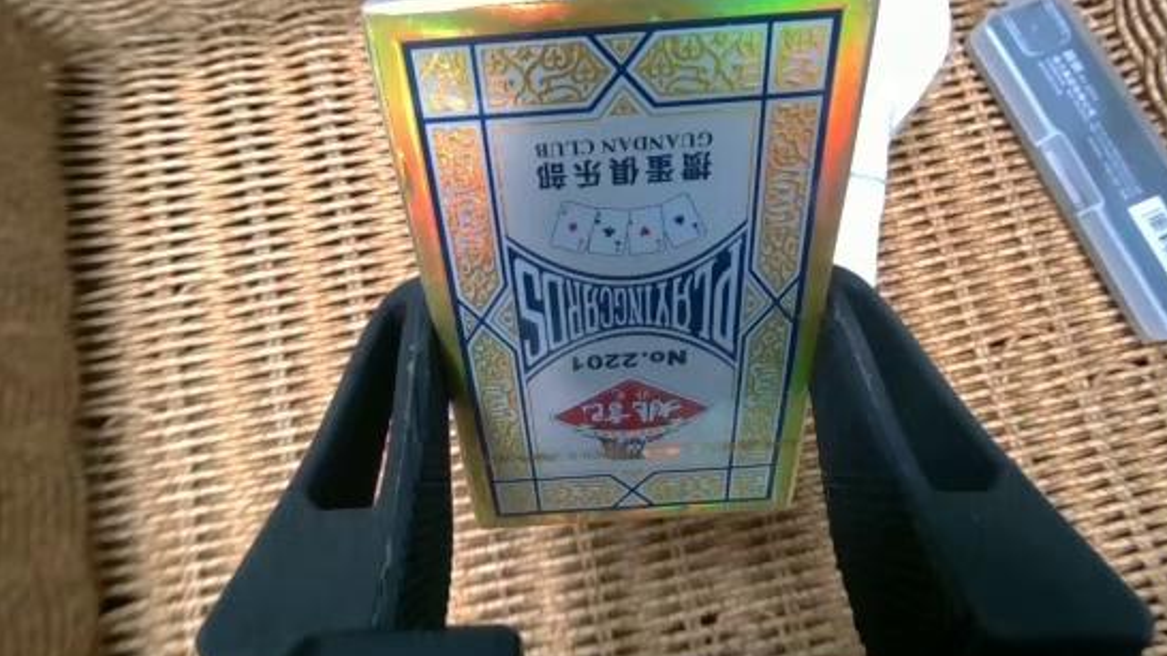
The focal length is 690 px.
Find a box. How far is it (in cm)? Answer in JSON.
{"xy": [623, 92], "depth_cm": 8.3}
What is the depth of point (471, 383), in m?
0.112
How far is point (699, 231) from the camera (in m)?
0.095
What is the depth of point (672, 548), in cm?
21.2
